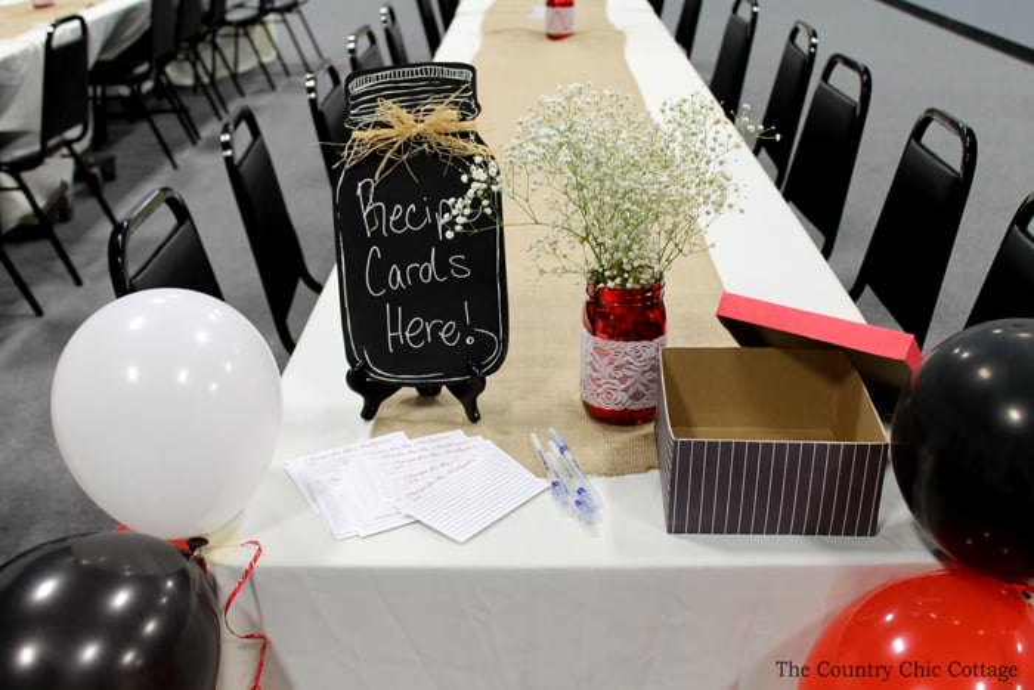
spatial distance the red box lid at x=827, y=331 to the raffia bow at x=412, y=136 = 48 cm
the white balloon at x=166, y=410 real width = 24 cm
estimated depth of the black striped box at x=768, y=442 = 129 cm
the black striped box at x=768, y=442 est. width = 18 cm
